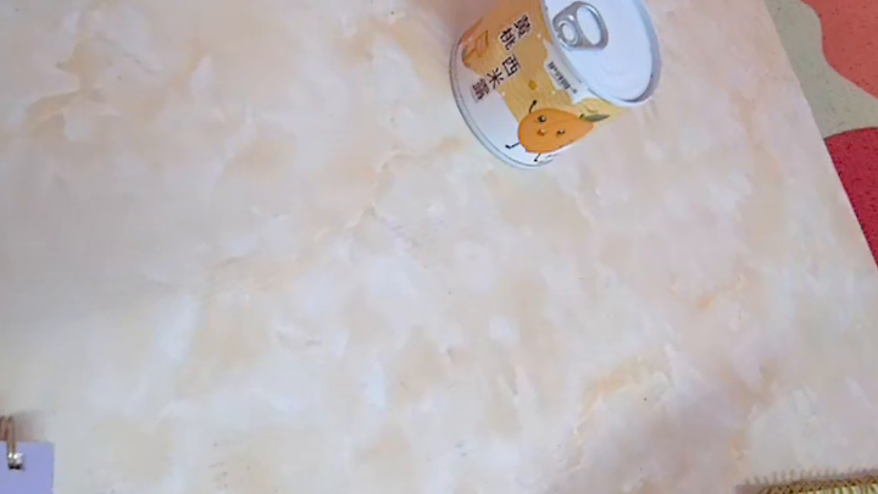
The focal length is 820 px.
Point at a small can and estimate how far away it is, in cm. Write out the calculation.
Position in the image: (557, 61)
Edges: (500, 0), (607, 119)
Span in pixels = √((607 − 500)² + (119 − 0)²) = 160 px
Physical span ≈ 6.8 cm
Depth = focal length × physical span ÷ span in pixels = 820 × 6.8 ÷ 160 = 34.9 cm
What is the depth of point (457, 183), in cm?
37.5
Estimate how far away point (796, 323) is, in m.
0.496
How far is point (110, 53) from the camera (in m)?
0.299
